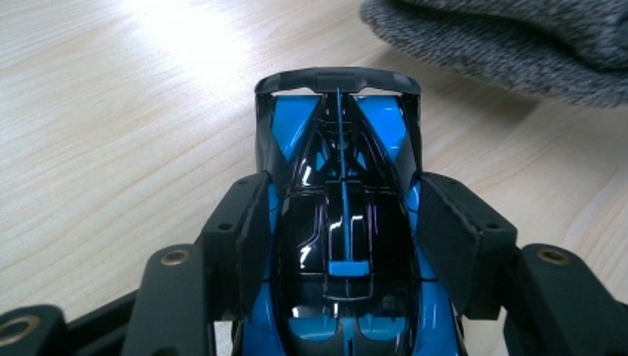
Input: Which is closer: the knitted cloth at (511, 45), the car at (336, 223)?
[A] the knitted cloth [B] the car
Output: B
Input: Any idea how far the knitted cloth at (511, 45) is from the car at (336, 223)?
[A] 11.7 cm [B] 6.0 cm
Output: A
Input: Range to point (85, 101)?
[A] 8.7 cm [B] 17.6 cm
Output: B
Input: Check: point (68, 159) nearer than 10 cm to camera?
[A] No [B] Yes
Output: A
